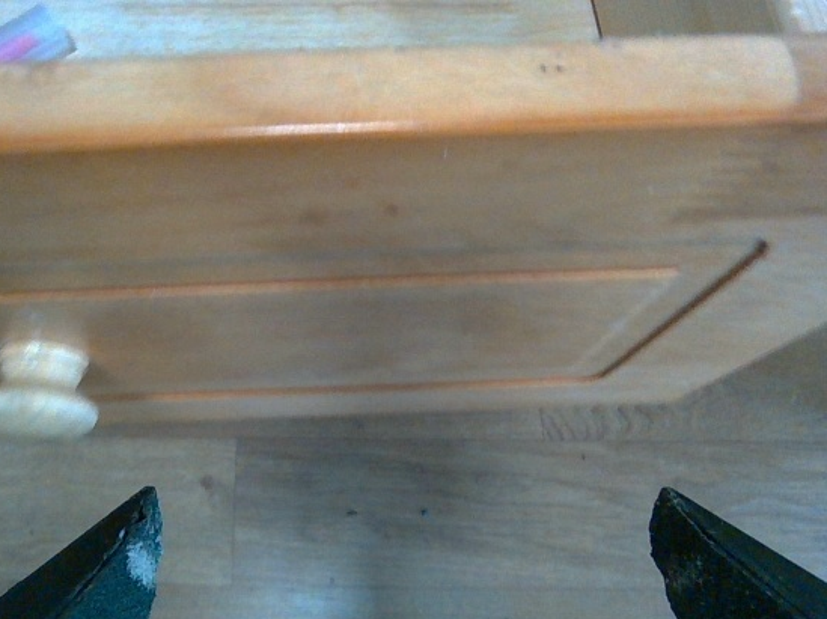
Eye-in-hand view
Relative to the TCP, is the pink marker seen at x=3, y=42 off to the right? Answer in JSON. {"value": false}
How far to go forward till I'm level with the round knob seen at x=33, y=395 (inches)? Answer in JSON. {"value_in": 1.2}
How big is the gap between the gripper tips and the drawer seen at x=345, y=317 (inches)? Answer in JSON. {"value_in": 1.5}
